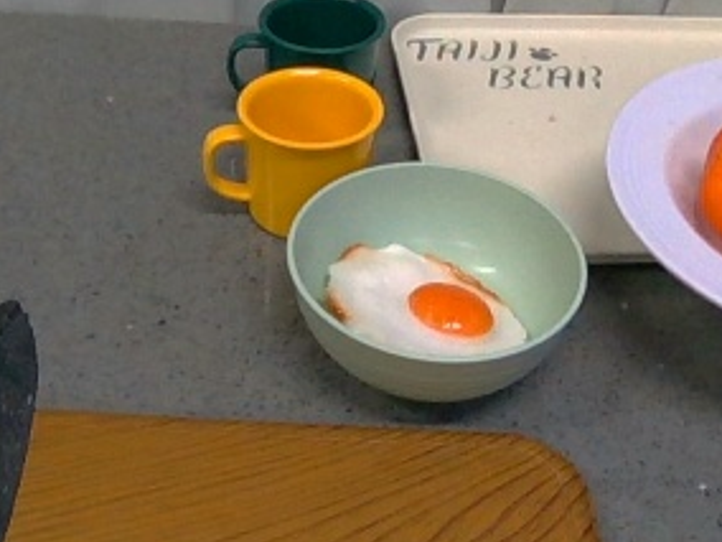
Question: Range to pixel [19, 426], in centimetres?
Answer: 9.8 centimetres

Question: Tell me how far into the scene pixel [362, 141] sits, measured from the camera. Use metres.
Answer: 0.512 metres

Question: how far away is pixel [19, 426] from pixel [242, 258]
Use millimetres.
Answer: 435 millimetres

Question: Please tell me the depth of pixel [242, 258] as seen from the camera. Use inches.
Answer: 20.9 inches

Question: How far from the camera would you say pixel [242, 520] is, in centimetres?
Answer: 39.7 centimetres

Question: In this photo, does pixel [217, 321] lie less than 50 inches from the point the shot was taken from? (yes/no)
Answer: yes

